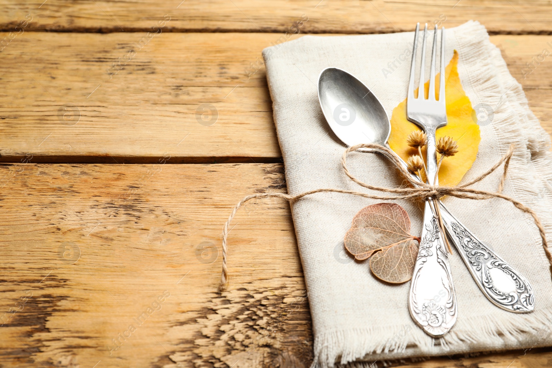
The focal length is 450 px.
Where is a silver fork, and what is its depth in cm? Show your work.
Pixel: (433, 246)
Edges: (426, 23), (433, 334)
Span in the image = √((433 − 426)² + (334 − 23)²) = 311 px
Real span ≈ 18.1 cm
Distance = focal length × real span / span in the image = 450 × 18.1 / 311 = 26.2 cm
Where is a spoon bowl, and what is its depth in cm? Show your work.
Pixel: (352, 108)
Edges: (321, 72), (382, 144)
Span in the image = √((382 − 321)² + (144 − 72)²) = 94 px
Real span ≈ 6.6 cm
Distance = focal length × real span / span in the image = 450 × 6.6 / 94 = 31.6 cm
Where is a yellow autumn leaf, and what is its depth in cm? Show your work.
Pixel: (451, 129)
Edges: (443, 185), (455, 49)
Span in the image = √((455 − 443)² + (185 − 49)²) = 137 px
Real span ≈ 9.4 cm
Distance = focal length × real span / span in the image = 450 × 9.4 / 137 = 30.9 cm
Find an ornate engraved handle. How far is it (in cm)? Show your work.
Pixel: (433, 282)
Edges: (427, 201), (435, 336)
Span in the image = √((435 − 427)² + (336 − 201)²) = 135 px
Real span ≈ 7.7 cm
Distance = focal length × real span / span in the image = 450 × 7.7 / 135 = 25.7 cm
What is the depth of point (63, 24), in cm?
38.4
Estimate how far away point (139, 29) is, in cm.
38.4
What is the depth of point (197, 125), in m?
0.33
